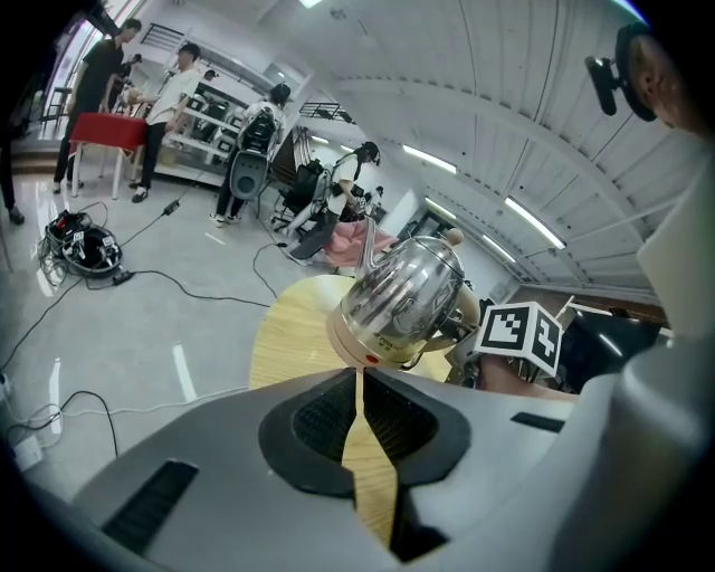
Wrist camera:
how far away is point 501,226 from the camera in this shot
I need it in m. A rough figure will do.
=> 3.66 meters from the camera.
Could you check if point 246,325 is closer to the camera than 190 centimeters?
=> Yes.
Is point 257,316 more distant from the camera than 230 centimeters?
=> No.
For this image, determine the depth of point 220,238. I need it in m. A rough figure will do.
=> It's roughly 1.37 meters from the lens.
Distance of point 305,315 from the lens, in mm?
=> Its depth is about 264 millimeters.
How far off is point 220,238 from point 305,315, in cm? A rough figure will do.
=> ~176 centimeters
